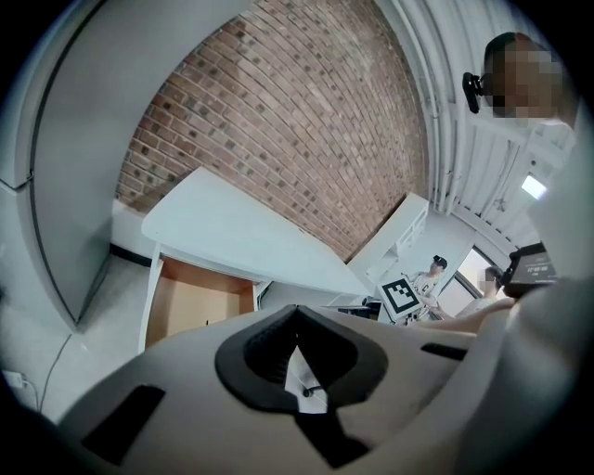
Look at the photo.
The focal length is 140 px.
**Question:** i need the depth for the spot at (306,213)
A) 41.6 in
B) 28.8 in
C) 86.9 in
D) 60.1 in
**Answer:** A)

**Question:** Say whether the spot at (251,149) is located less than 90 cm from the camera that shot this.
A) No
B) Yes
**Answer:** B)

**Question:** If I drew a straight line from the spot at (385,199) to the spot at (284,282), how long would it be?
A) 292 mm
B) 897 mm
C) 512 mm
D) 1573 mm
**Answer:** D)

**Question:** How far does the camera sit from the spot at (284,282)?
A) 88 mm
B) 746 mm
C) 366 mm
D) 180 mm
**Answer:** C)

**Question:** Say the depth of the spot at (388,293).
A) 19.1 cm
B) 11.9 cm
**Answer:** A)

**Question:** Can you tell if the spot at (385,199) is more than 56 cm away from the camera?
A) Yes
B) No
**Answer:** A)

